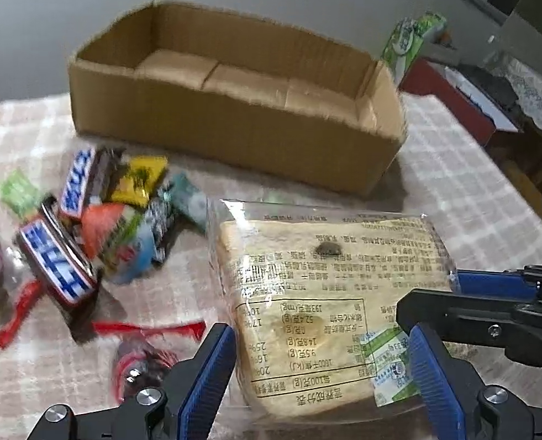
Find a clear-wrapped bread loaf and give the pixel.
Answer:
(325,309)

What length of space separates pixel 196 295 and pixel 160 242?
0.038 meters

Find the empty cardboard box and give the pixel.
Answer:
(242, 94)

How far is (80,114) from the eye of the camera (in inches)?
8.85

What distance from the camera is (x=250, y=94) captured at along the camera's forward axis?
319 millimetres

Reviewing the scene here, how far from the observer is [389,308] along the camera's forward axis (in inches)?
5.06

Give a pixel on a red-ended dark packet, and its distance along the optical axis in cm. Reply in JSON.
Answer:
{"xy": [137, 364], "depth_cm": 12.1}

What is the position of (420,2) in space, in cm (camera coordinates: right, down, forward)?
(38.3, -61.9, 74.0)

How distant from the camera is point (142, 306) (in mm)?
172

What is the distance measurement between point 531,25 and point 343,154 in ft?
4.065

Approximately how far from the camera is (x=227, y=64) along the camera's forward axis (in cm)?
34.6

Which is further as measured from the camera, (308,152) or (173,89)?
(308,152)

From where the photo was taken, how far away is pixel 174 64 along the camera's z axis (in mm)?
323

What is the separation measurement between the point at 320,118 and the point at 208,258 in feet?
0.360

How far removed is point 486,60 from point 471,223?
1120 millimetres

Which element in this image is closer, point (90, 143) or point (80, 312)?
point (80, 312)

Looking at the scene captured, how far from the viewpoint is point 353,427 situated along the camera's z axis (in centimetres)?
14.9

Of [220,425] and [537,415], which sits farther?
[220,425]

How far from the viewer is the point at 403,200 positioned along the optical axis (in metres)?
0.279

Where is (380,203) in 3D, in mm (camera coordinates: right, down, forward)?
(89, -14, 268)
